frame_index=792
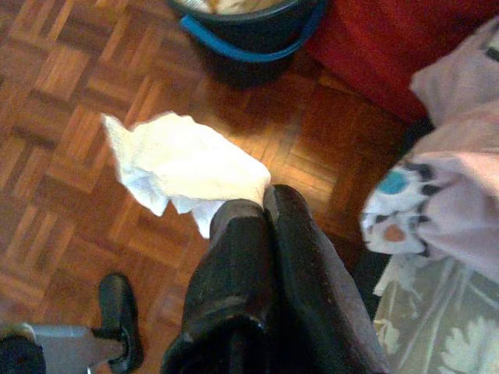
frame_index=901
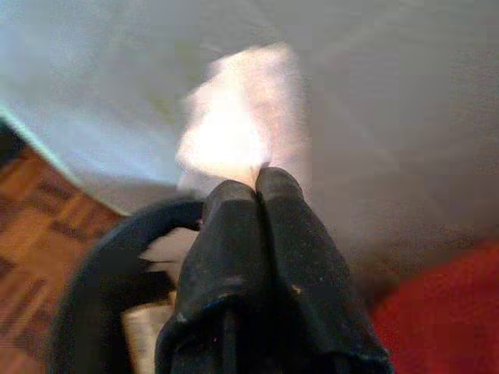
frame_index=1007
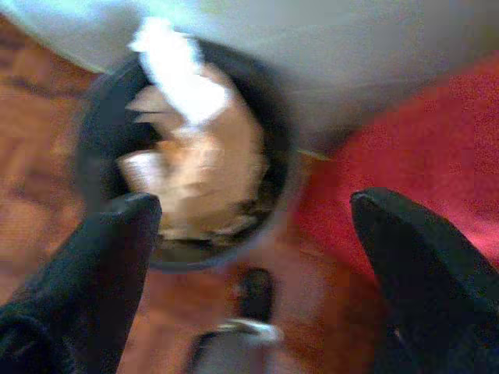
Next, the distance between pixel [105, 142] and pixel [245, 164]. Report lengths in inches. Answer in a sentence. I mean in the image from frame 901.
They're about 13.7 inches apart.
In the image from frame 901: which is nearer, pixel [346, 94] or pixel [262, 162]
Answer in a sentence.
Pixel [262, 162] is closest.
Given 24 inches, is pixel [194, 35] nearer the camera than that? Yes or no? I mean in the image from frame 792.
yes
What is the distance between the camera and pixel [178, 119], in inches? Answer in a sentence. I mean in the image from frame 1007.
Pixel [178, 119] sits about 20.1 inches away.
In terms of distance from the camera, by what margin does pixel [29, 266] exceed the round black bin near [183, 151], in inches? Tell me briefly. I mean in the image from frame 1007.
Estimated 5.3 inches.
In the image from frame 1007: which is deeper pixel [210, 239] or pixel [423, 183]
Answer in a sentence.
Pixel [210, 239], it's more distant.
